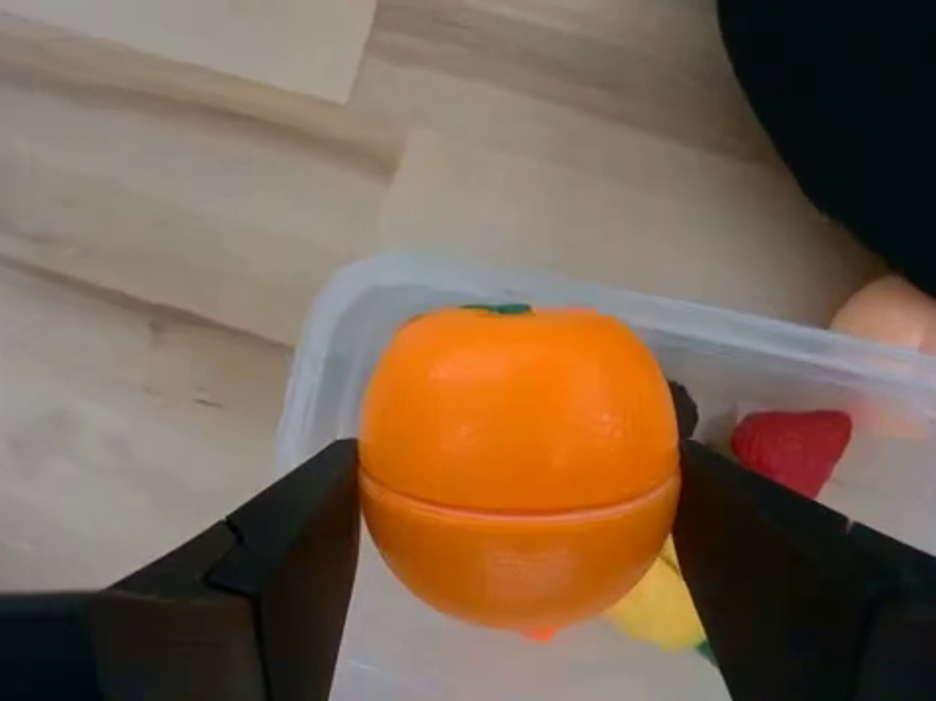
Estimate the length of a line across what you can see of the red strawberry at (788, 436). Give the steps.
Real size: about 3.1 cm
Endpoints: (746, 415), (837, 460)
Size in pixels = sqrt((837 - 746)^2 + (460 - 415)^2) = 102 px
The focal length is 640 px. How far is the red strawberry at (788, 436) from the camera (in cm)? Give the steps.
Depth = focal length * real size / size in pixels = 640 * 3.1 / 102 = 19.5 cm
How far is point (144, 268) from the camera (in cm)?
25.4
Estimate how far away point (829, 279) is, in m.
0.222
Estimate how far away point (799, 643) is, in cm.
7.1
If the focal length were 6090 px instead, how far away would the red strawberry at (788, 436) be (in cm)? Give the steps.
Depth = focal length * real size / size in pixels = 6090 * 3.1 / 102 = 185.1 cm
